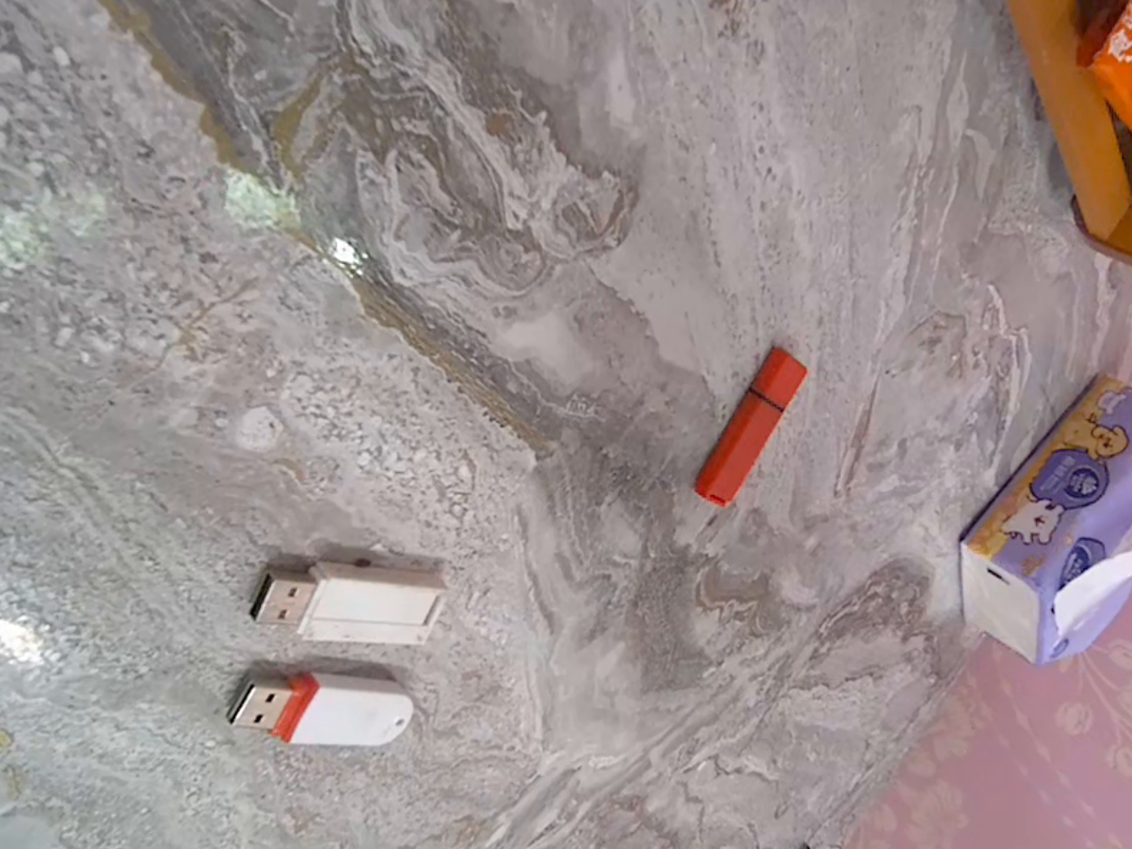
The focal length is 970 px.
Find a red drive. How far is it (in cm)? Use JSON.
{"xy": [776, 382], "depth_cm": 33.2}
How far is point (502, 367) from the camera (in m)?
0.256
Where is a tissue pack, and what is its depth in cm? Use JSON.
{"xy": [1063, 544], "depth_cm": 52.0}
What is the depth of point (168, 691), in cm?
23.2
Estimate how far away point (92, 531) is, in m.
0.200
